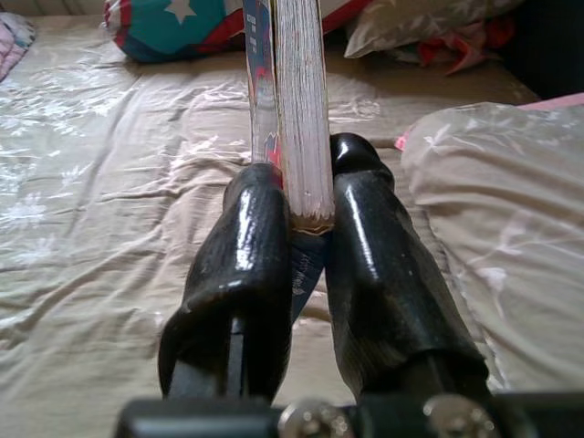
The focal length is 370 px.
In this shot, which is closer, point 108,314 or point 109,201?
point 108,314

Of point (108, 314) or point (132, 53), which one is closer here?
point (108, 314)

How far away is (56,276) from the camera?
515mm

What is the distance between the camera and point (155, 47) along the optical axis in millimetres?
925

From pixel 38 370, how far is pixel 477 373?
1.660 feet

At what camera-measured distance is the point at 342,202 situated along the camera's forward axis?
7.2 cm

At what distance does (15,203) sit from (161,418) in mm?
735

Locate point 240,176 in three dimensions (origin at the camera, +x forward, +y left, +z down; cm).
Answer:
(8.0, 1.1, -0.9)

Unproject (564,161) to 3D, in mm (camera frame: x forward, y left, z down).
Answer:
(465, -359, -73)

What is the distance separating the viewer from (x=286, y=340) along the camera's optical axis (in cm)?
7.6

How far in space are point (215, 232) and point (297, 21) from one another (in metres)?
0.055

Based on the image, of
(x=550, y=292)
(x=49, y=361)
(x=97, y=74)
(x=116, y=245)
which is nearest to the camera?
(x=550, y=292)

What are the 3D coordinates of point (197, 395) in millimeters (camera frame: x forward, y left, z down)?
(64, 16, 32)

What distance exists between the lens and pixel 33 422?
387 mm

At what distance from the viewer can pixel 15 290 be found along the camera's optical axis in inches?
19.72

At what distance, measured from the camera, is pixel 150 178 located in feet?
2.166

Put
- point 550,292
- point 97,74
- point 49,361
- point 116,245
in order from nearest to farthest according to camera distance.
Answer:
point 550,292
point 49,361
point 116,245
point 97,74

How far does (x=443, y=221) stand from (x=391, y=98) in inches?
16.52

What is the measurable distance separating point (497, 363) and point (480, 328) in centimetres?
4.2

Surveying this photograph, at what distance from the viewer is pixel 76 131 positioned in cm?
77.3

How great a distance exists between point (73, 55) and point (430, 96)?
0.974 m

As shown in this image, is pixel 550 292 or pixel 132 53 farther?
pixel 132 53

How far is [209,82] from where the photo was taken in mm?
883
